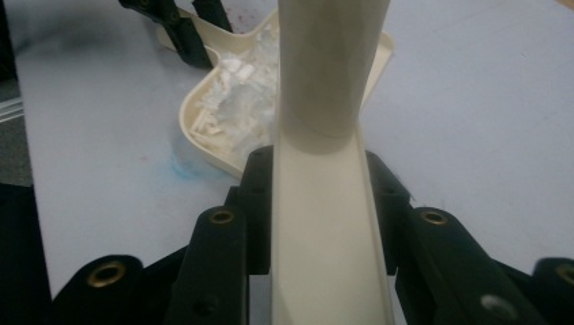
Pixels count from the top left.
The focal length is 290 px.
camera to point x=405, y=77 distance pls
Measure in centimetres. 24.3 cm
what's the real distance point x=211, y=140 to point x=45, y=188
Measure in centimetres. 11.0 cm
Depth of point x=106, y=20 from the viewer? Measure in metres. 0.272 m
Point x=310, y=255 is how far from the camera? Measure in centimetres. 7.2 cm
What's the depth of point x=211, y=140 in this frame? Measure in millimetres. 189 mm
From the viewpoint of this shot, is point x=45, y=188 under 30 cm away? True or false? true
